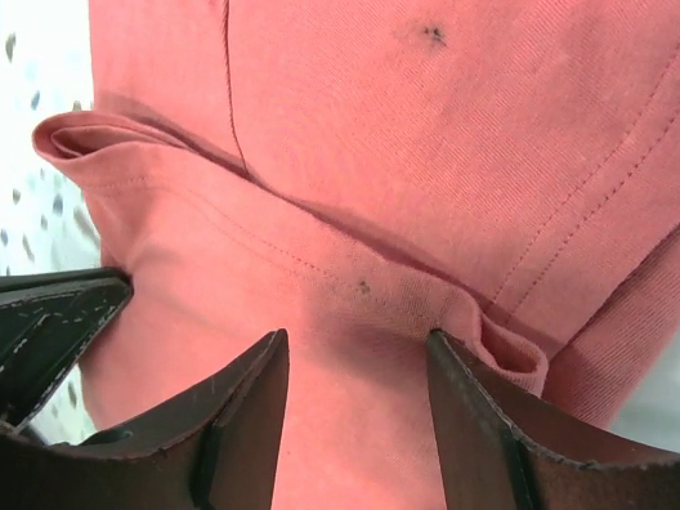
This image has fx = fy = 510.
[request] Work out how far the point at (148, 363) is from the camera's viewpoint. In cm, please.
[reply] Around 24.9 cm.
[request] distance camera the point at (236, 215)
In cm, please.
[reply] Around 17.7 cm.
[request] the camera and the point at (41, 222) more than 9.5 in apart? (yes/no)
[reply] Yes.
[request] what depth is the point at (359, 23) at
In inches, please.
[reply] Around 5.4 in.
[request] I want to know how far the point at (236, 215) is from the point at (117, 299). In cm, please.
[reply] Around 10.9 cm.
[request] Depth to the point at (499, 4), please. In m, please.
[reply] Around 0.114 m.
